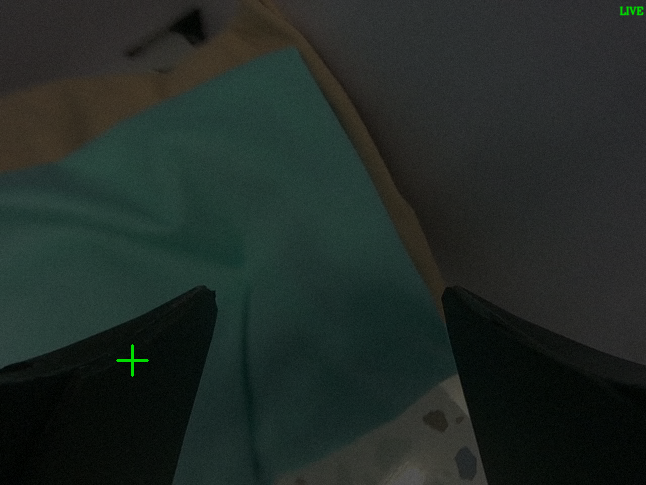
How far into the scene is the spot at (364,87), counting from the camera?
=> 20.0 centimeters or so.
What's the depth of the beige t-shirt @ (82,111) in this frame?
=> Its depth is about 22.4 centimeters.
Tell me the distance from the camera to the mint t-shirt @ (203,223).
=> It's about 19.8 centimeters away.
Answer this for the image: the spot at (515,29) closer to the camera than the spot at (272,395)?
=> yes
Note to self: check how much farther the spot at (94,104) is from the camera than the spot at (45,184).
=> It's 3.4 centimeters farther away.
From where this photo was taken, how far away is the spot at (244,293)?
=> It's roughly 19.2 centimeters from the lens.
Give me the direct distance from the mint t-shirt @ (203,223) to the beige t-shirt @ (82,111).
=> About 10.5 centimeters.
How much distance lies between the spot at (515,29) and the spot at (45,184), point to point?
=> Around 21.4 centimeters.
